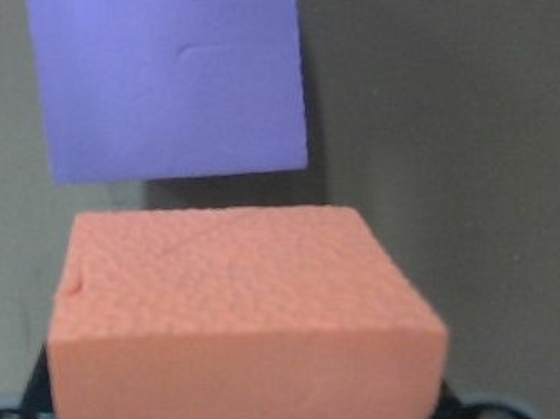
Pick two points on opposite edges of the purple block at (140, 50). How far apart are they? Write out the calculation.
True size ≈ 6.0 cm
Endpoints: (35, 60), (297, 36)
Size in the image = √((297 - 35)² + (60 - 36)²) = 263 px
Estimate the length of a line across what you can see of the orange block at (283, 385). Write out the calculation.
True size ≈ 5.6 cm
Endpoints: (52, 385), (438, 385)
Size in the image = 438 - 52 = 386 px
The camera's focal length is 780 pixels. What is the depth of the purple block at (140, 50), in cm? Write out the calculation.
Distance from the camera = focal length × true size / size in the image = 780 × 6.0 / 263 = 17.8 cm
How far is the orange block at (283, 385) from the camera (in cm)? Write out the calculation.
Distance from the camera = focal length × true size / size in the image = 780 × 5.6 / 386 = 11.3 cm
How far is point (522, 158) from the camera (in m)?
0.235
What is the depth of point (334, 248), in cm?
14.0
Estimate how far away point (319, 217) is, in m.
0.153
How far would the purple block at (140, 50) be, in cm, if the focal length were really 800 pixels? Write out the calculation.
Distance from the camera = focal length × true size / size in the image = 800 × 6.0 / 263 = 18.3 cm
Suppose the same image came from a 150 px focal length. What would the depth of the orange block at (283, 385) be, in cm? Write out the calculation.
Distance from the camera = focal length × true size / size in the image = 150 × 5.6 / 386 = 2.2 cm
